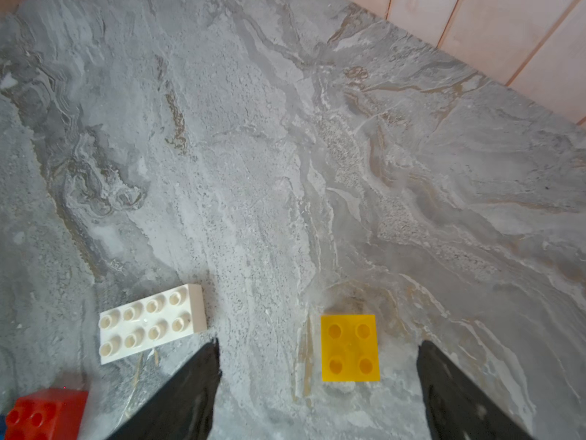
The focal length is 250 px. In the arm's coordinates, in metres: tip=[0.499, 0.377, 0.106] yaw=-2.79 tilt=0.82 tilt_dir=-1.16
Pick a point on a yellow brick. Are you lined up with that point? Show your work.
Yellow brick: at (350, 347)
Spot straight below the gripper: (325, 344)
Offset right in the image ≈ 0.013 m
Offset up in the image ≈ -0.002 m
Image right, in the arm's axes = (cos(yaw), sin(yaw)) = (cos(-2.79), sin(-2.79)) = (-0.939, -0.344)
Image up, in the arm's axes = (-sin(yaw), cos(yaw)) = (0.344, -0.939)
Move = offset right × image right + offset up × image up = 0.013 × (-0.939, -0.344) + (-0.002) × (0.344, -0.939) = (-0.013, -0.003) m
Target = tip + move = (0.499, 0.377) + (-0.013, -0.003) = (0.486, 0.374) m
Length of the move = √((-0.013)² + (-0.003)²) = 0.013 m
Lined up (within 0.02 m)? 0.013 < 0.02, so yes
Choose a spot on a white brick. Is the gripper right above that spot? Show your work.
White brick: at (151, 324)
Spot straight below the gripper: (325, 344)
Offset right in the image ≈ -0.122 m
Offset up in the image ≈ 0.007 m
Image right, in the arm's axes = (cos(yaw), sin(yaw)) = (cos(-2.79), sin(-2.79)) = (-0.939, -0.344)
Image up, in the arm's axes = (-sin(yaw), cos(yaw)) = (0.344, -0.939)
Move = offset right × image right + offset up × image up = -0.122 × (-0.939, -0.344) + 0.007 × (0.344, -0.939) = (0.117, 0.035) m
Target = tip + move = (0.499, 0.377) + (0.117, 0.035) = (0.616, 0.412) m
Length of the move = √(0.117² + 0.035²) = 0.122 m
Lined up (within 0.02 m)? 0.122 ≥ 0.02, so no
